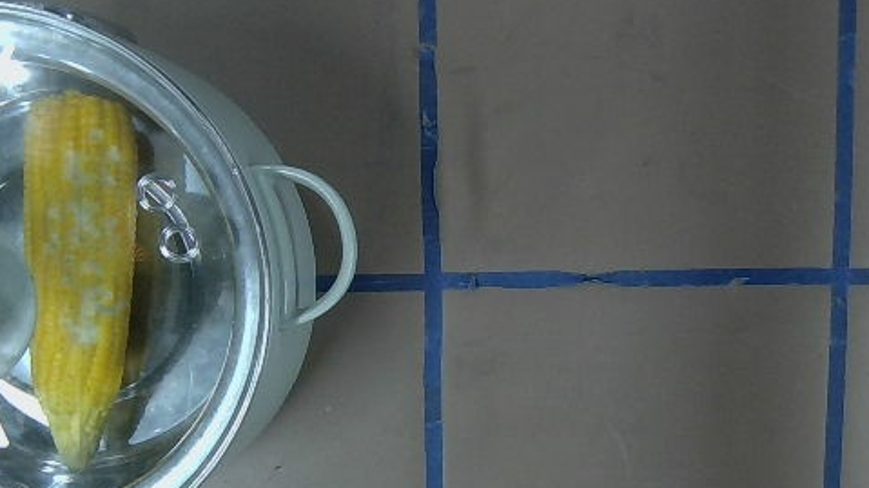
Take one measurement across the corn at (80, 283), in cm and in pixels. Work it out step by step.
Physical span ~ 18.0 cm
Edge pixels: (80, 93), (80, 467)
Span in the image = 467 - 93 = 374 px
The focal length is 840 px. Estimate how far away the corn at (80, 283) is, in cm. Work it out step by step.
Distance from the camera = focal length * physical span / span in the image = 840 * 18.0 / 374 = 40.4 cm
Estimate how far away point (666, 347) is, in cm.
49.1
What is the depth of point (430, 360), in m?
0.492
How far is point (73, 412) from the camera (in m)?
0.407
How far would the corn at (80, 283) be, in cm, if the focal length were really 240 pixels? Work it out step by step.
Distance from the camera = focal length * physical span / span in the image = 240 * 18.0 / 374 = 11.6 cm
